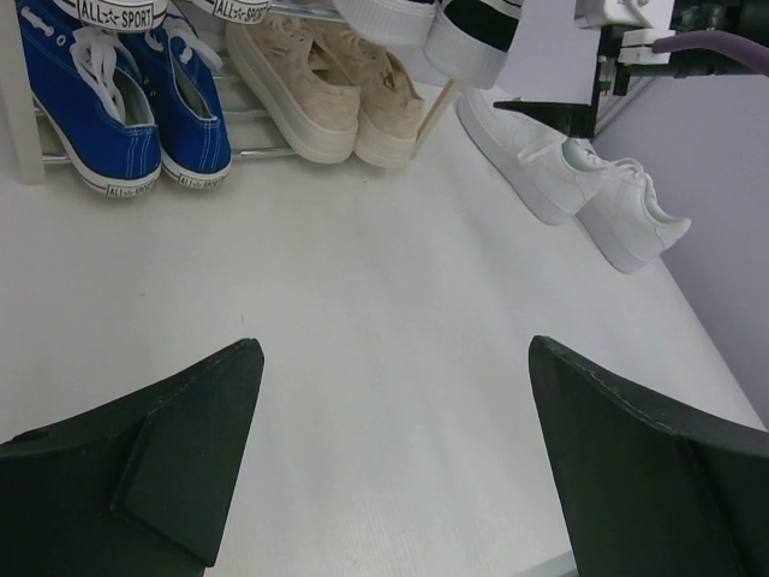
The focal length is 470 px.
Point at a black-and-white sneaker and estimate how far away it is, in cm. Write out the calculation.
Pixel: (474, 30)
Opposite edges: (434, 22), (510, 47)
Apparent size = sqrt((510 - 434)**2 + (47 - 22)**2) = 80 px
Physical size ~ 7.0 cm
Distance = focal length * physical size / apparent size = 470 * 7.0 / 80 = 41.1 cm
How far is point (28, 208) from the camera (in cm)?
39.5
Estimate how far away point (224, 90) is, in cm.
55.9
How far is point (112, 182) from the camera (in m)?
0.390
